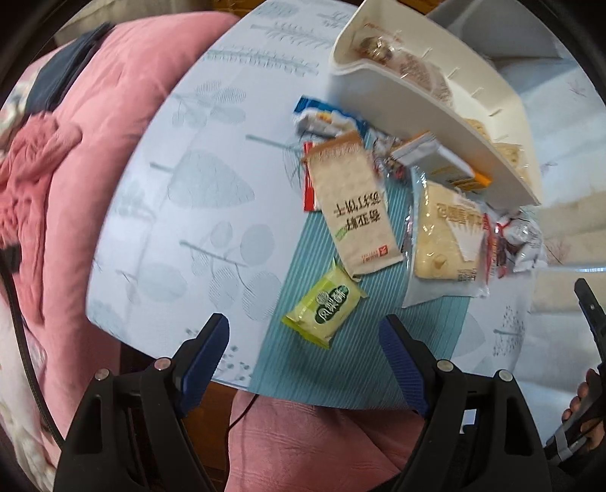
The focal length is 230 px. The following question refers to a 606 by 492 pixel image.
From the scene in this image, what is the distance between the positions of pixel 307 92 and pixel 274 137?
3.09 inches

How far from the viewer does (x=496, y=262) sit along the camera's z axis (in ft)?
0.717

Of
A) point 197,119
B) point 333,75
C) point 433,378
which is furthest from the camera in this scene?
point 197,119

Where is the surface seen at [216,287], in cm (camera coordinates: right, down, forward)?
(-7.5, 2.7, 19.5)

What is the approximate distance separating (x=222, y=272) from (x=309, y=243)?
0.268ft

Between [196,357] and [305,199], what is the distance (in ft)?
0.550

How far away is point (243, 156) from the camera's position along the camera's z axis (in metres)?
0.205

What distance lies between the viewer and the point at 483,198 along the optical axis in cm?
24.5

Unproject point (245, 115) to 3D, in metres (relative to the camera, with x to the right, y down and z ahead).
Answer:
(-0.060, -0.148, 0.207)

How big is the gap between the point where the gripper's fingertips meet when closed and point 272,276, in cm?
7.9

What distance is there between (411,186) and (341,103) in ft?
0.373

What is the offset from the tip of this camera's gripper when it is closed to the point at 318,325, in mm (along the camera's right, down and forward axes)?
(14, 24, 61)

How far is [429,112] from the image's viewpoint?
0.532 feet

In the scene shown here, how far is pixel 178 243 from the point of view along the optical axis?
7.52 inches

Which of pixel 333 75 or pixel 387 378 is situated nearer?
pixel 333 75

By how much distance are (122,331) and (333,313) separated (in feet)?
0.696

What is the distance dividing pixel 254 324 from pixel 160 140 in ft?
0.701

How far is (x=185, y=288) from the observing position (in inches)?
7.49

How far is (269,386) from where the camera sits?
7.76 inches

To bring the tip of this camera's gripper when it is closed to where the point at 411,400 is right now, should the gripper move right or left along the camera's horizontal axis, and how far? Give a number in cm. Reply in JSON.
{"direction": "right", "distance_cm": 4.1}

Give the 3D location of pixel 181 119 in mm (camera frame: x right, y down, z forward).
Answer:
(-131, -149, 197)

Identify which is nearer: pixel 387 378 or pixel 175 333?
pixel 175 333

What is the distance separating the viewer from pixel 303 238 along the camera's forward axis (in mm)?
209

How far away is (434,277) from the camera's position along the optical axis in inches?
7.79

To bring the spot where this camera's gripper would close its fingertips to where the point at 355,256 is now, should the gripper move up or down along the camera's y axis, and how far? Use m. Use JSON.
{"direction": "up", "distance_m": 0.035}

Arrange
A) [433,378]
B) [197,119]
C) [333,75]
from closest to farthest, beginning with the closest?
[433,378] < [333,75] < [197,119]

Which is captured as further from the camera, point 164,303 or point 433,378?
point 164,303
